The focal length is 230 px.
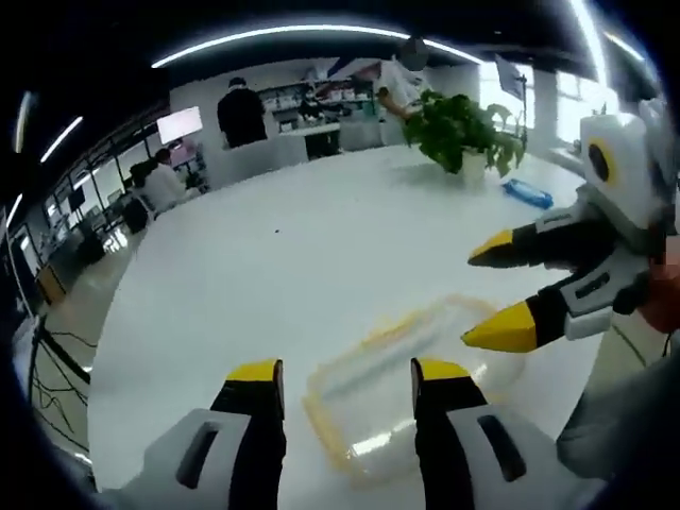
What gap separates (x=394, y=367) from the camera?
22.0cm

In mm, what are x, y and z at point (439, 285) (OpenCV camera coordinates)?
(136, 46, 310)

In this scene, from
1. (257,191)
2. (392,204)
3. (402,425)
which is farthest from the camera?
(257,191)

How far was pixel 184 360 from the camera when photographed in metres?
0.227

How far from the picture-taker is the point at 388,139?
1.385 m

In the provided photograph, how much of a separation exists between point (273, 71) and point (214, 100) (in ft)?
4.387

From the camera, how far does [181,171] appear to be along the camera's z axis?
2658 mm

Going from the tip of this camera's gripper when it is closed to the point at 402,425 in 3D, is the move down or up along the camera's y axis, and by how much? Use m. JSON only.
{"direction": "down", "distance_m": 0.115}

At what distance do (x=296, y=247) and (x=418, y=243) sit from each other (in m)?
0.227

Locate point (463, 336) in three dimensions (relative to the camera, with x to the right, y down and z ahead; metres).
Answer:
(0.075, 0.053, 0.123)

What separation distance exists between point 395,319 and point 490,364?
0.448 ft

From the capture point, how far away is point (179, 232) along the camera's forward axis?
0.566 m

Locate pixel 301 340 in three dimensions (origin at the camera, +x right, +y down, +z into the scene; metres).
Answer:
(-0.056, 0.107, 0.259)

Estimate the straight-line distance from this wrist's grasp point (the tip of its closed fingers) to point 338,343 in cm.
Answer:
14.0

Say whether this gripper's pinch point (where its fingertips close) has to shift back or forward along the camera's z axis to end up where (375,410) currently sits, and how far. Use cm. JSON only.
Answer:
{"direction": "forward", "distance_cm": 5.8}

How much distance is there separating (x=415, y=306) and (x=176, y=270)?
492 millimetres

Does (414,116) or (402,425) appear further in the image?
(414,116)

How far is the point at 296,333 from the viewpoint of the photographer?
0.882 ft

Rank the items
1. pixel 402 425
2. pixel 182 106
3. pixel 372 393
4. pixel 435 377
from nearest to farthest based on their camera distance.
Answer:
pixel 435 377 < pixel 402 425 < pixel 372 393 < pixel 182 106

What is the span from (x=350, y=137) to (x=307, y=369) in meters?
2.601

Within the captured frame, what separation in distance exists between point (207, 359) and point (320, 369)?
15.6 centimetres

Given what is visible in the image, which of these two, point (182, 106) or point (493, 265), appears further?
point (182, 106)

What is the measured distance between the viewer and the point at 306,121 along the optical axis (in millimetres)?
3593

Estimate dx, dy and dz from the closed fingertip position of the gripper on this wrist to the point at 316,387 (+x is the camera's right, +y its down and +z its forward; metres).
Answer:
(-0.030, 0.092, 0.084)

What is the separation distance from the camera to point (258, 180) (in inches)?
34.14

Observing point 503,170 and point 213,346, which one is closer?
point 213,346

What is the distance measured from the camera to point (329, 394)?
7.91 inches
